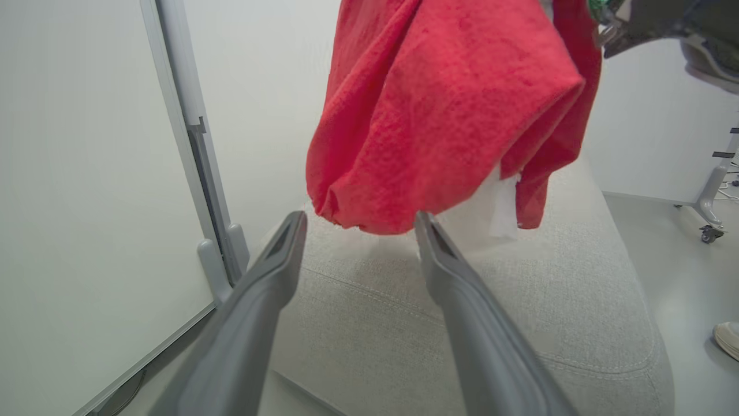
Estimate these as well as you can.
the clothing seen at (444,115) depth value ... 138 mm
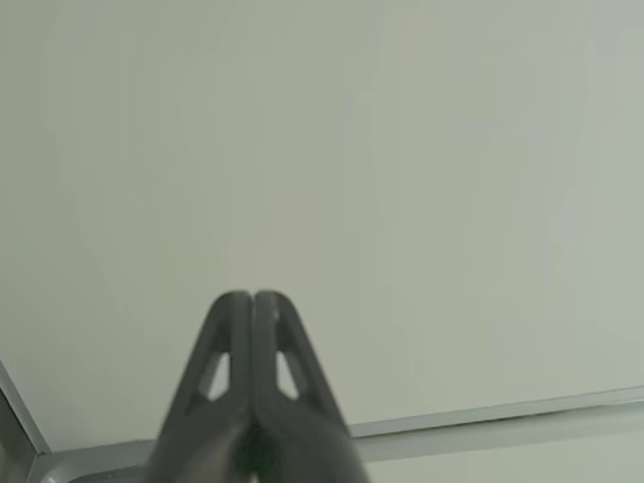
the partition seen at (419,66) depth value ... 684 mm
